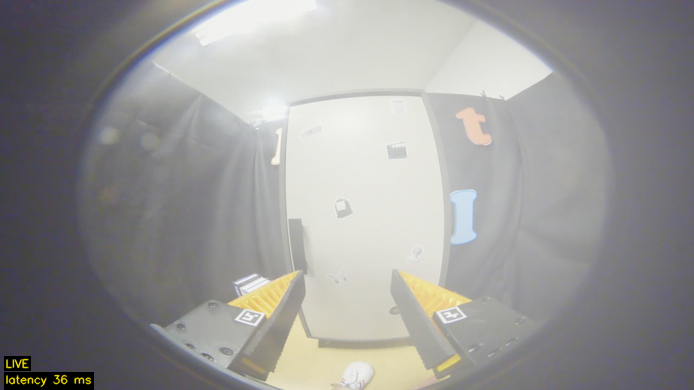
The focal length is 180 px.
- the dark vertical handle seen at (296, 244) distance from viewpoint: 13.9 inches.
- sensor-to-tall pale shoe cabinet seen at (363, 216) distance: 13.9 inches.
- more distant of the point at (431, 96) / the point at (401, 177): The point at (431, 96).
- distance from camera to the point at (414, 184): 13.5 inches.
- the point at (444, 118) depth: 30.5 inches.
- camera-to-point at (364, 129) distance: 13.9 inches.
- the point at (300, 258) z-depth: 13.9 inches.
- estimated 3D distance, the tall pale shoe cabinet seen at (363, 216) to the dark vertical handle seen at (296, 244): 6.1 inches.
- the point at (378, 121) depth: 13.8 inches.
